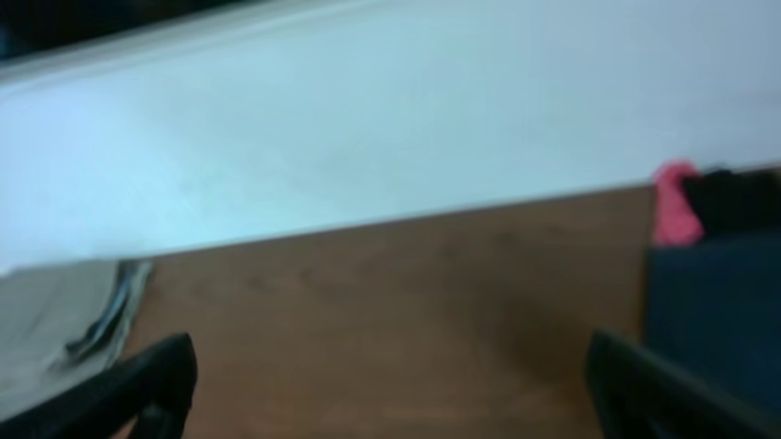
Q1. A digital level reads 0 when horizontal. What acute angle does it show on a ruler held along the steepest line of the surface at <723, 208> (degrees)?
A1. 9

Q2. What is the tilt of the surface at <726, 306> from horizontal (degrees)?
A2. 8

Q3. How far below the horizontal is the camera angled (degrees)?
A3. 42

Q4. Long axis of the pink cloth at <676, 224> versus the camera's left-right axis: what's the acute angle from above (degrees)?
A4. 65

